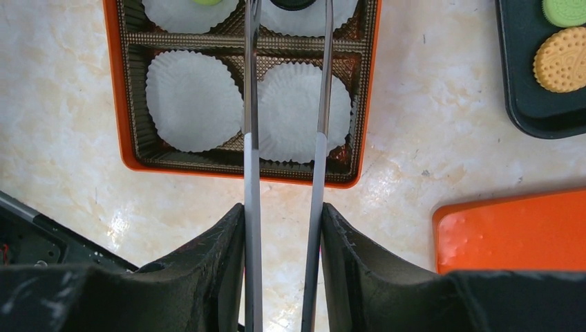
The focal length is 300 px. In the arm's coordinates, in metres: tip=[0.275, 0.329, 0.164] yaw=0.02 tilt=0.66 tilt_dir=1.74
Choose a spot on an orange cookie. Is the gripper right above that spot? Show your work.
Orange cookie: at (560, 57)
Going straight down, the gripper lands at: (302, 163)
Gap right in the image: about 0.202 m
Gap up in the image: about 0.089 m
Image right, in the arm's axes = (cos(yaw), sin(yaw)) = (cos(0.02), sin(0.02)) = (1.000, 0.020)
Image up, in the arm's axes = (-sin(yaw), cos(yaw)) = (-0.020, 1.000)
Move = gap right * image right + gap up * image up = 0.202 * (1.000, 0.020) + 0.089 * (-0.020, 1.000) = (0.200, 0.093) m
Goal = tip + move = (0.275, 0.329) + (0.200, 0.093) = (0.475, 0.422) m
Length of the move = sqrt(0.200^2 + 0.093^2) = 0.221 m
Lined up (within 0.02 m)? 0.221 >= 0.02, so no
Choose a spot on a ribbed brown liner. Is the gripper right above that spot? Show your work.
Ribbed brown liner: at (281, 48)
Going straight down, the gripper lands at: (302, 163)
Gap right in the image: about -0.016 m
Gap up in the image: about 0.092 m
Image right, in the arm's axes = (cos(yaw), sin(yaw)) = (cos(0.02), sin(0.02)) = (1.000, 0.020)
Image up, in the arm's axes = (-sin(yaw), cos(yaw)) = (-0.020, 1.000)
Move = gap right * image right + gap up * image up = -0.016 * (1.000, 0.020) + 0.092 * (-0.020, 1.000) = (-0.018, 0.092) m
Goal = tip + move = (0.275, 0.329) + (-0.018, 0.092) = (0.257, 0.421) m
Length of the move = sqrt((-0.018)^2 + 0.092^2) = 0.094 m
Lined up (within 0.02 m)? 0.094 >= 0.02, so no
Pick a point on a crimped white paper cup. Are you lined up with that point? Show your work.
Crimped white paper cup: at (184, 16)
Going straight down, the gripper lands at: (302, 163)
Gap right in the image: about -0.106 m
Gap up in the image: about 0.125 m
Image right, in the arm's axes = (cos(yaw), sin(yaw)) = (cos(0.02), sin(0.02)) = (1.000, 0.020)
Image up, in the arm's axes = (-sin(yaw), cos(yaw)) = (-0.020, 1.000)
Move = gap right * image right + gap up * image up = -0.106 * (1.000, 0.020) + 0.125 * (-0.020, 1.000) = (-0.108, 0.123) m
Goal = tip + move = (0.275, 0.329) + (-0.108, 0.123) = (0.167, 0.452) m
Length of the move = sqrt((-0.108)^2 + 0.123^2) = 0.164 m
Lined up (within 0.02 m)? 0.164 >= 0.02, so no
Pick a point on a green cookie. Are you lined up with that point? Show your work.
Green cookie: at (558, 14)
Going straight down, the gripper lands at: (302, 163)
Gap right in the image: about 0.195 m
Gap up in the image: about 0.120 m
Image right, in the arm's axes = (cos(yaw), sin(yaw)) = (cos(0.02), sin(0.02)) = (1.000, 0.020)
Image up, in the arm's axes = (-sin(yaw), cos(yaw)) = (-0.020, 1.000)
Move = gap right * image right + gap up * image up = 0.195 * (1.000, 0.020) + 0.120 * (-0.020, 1.000) = (0.193, 0.124) m
Goal = tip + move = (0.275, 0.329) + (0.193, 0.124) = (0.468, 0.453) m
Length of the move = sqrt(0.193^2 + 0.124^2) = 0.229 m
Lined up (within 0.02 m)? 0.229 >= 0.02, so no
